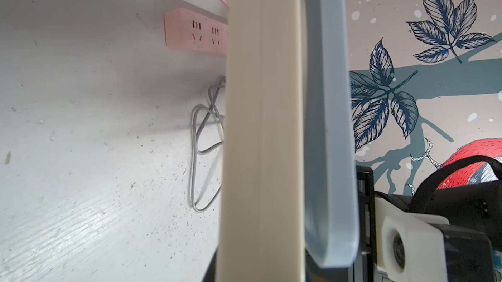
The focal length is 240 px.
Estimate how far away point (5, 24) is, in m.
0.165
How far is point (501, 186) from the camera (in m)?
0.197
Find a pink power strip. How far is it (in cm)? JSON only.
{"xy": [194, 31], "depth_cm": 30.5}
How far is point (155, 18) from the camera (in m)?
0.283
